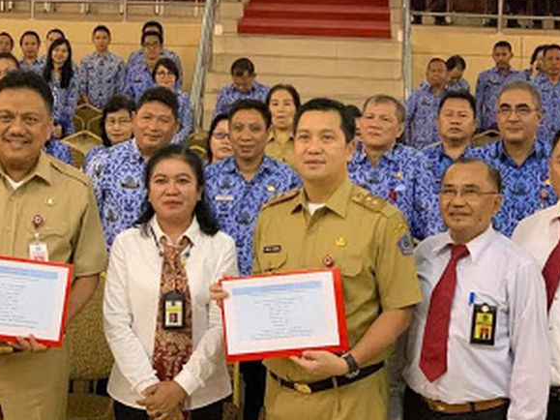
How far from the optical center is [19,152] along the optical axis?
3086 millimetres

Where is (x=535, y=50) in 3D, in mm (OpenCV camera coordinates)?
(2849, -1776, 11245)

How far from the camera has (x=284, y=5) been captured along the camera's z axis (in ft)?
41.1

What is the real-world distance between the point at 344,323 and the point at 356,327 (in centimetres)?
15

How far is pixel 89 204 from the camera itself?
10.6 feet

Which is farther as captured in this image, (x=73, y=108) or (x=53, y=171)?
(x=73, y=108)

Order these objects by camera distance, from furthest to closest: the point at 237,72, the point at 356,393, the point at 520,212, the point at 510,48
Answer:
the point at 510,48, the point at 237,72, the point at 520,212, the point at 356,393

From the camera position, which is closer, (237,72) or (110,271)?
(110,271)

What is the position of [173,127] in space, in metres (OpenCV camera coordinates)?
(-0.50, -0.39, 4.72)

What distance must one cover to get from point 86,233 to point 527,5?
10.5 meters

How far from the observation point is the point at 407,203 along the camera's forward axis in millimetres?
4913

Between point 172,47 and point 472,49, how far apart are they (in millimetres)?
3653

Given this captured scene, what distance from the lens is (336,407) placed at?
3.03m

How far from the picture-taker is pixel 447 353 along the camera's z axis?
3.11 meters

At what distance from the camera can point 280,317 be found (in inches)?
117

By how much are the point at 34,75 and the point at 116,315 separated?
82 cm

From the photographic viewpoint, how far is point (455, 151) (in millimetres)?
5039

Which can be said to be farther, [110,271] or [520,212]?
[520,212]

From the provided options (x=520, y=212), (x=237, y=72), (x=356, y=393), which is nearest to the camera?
(x=356, y=393)

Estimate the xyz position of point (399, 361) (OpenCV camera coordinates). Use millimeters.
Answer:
(409, 516, 3411)

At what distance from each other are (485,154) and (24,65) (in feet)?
21.9

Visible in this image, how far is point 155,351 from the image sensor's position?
3234mm

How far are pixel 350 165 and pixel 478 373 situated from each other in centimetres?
212
